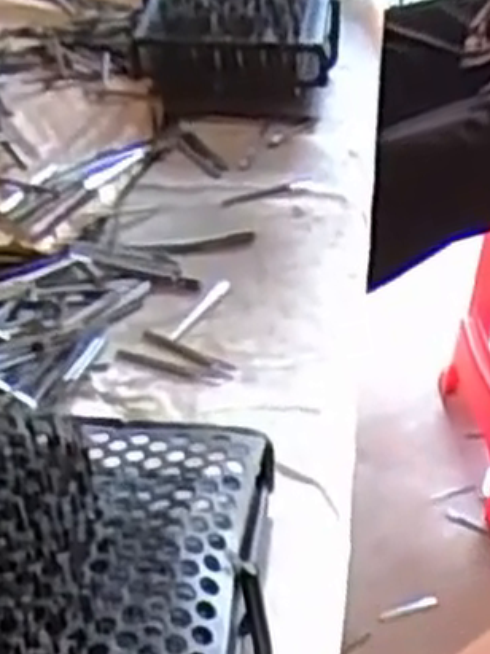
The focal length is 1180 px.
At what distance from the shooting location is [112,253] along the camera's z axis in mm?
772

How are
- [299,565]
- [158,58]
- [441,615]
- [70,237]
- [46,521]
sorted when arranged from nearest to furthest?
[46,521], [299,565], [70,237], [158,58], [441,615]

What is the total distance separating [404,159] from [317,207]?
31.4cm

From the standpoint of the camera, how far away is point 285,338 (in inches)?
27.19

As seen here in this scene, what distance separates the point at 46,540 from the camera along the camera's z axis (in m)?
0.453

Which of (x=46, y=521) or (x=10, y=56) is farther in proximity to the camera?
(x=10, y=56)

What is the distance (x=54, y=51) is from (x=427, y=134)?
1.182 feet

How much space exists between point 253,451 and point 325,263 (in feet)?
0.931

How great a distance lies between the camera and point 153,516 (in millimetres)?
466

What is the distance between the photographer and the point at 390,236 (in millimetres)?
1091

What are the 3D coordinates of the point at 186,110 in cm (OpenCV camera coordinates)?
(-4.4, -16.6, 91.3)

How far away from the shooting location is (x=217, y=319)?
0.704m

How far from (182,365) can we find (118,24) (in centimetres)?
48.9

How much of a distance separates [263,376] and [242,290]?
0.087m

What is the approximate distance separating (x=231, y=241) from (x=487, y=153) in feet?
1.335

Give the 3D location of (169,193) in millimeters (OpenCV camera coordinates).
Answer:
(-52, -93, 830)

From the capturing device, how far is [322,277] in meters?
0.750

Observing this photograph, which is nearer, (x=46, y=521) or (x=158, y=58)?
(x=46, y=521)

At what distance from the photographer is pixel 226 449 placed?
20.00 inches

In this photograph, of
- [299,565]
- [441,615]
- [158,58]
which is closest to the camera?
[299,565]

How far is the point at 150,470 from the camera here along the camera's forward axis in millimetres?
497

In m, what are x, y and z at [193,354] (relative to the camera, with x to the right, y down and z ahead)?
(-0.029, 0.016, 0.678)

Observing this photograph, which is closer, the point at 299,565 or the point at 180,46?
the point at 299,565
